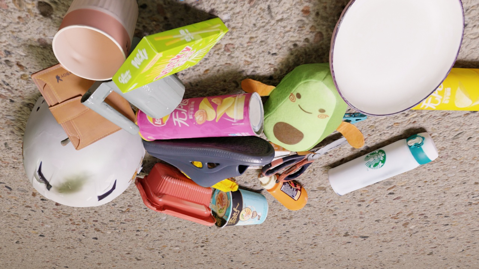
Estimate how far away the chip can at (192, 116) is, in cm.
57.4
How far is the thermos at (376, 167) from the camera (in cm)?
73.6
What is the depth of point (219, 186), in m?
0.73
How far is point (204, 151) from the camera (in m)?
0.58
